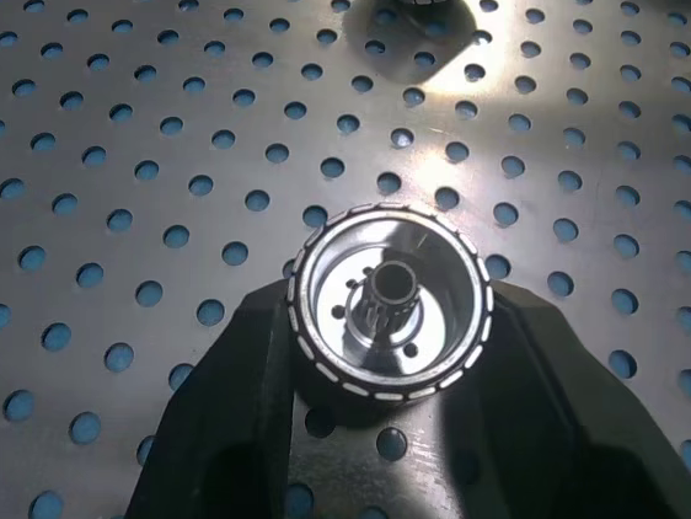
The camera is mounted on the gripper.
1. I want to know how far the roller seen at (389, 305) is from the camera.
Somewhere near 3.6 inches.
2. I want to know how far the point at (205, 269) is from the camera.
Somewhere near 4.5 inches.
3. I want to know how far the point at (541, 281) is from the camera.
Somewhere near 4.6 inches.
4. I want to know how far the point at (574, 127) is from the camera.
Somewhere near 5.4 inches.
